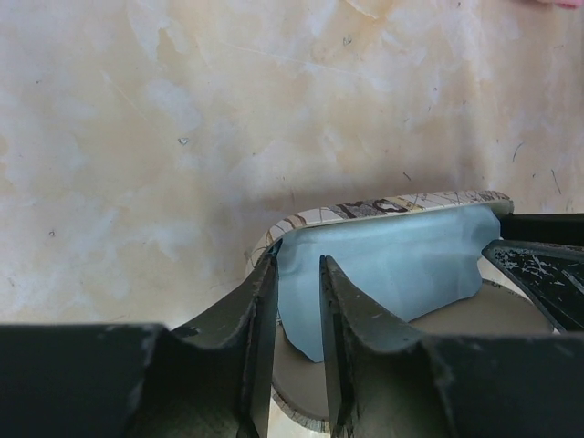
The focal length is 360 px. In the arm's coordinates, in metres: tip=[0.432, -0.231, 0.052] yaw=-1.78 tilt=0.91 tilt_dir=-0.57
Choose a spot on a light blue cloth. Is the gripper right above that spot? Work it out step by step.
Light blue cloth: pixel (412, 262)
Where the gripper would land: (284, 259)
Gap right in the image: about 0.078 m
Gap up in the image: about -0.008 m
Image right, in the arm's axes = (cos(yaw), sin(yaw)) = (cos(-1.78), sin(-1.78)) = (-0.208, -0.978)
Image up, in the arm's axes = (-sin(yaw), cos(yaw)) = (0.978, -0.208)
Move = gap right * image right + gap up * image up = 0.078 * (-0.208, -0.978) + (-0.008) * (0.978, -0.208) = (-0.024, -0.075) m
Goal = tip + move = (0.432, -0.231) + (-0.024, -0.075) = (0.408, -0.306) m
Distance to move = sqrt((-0.024)^2 + (-0.075)^2) = 0.079 m
Lined up (within 0.02 m)? 0.079 >= 0.02, so no
